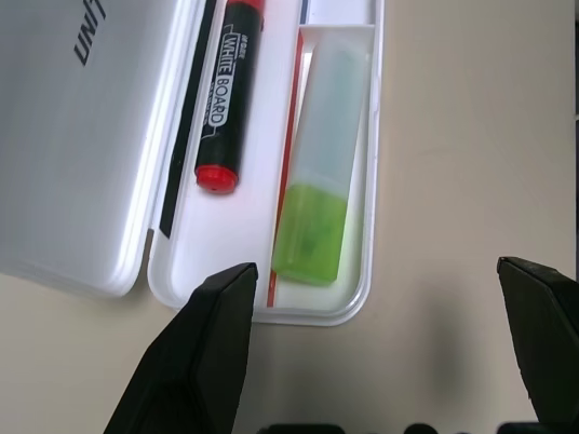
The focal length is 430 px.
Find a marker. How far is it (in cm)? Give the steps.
Pixel: (219, 158)
Edges: (209, 91), (250, 97)
Apparent span = sqrt((250 - 209)**2 + (97 - 91)**2) = 41 px
Physical span ~ 1.7 cm
Distance = focal length * physical span / apparent span = 430 * 1.7 / 41 = 17.8 cm
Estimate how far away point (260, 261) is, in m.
0.178
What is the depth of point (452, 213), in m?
0.188
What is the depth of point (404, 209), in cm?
18.8
